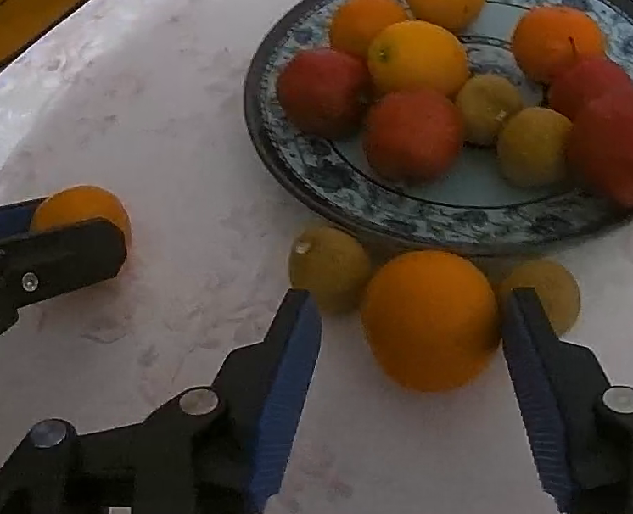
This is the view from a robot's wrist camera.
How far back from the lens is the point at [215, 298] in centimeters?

The depth is 16.6 cm.

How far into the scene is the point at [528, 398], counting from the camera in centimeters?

Looks like 9.4 cm.

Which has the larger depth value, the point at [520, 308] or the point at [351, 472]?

The farther one is the point at [351, 472].

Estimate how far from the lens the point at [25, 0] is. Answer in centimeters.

That's 36.1 cm.

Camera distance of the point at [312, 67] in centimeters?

I'd estimate 16.6 cm.

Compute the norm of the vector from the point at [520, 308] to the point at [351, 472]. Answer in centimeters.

I'd say 6.2 cm.

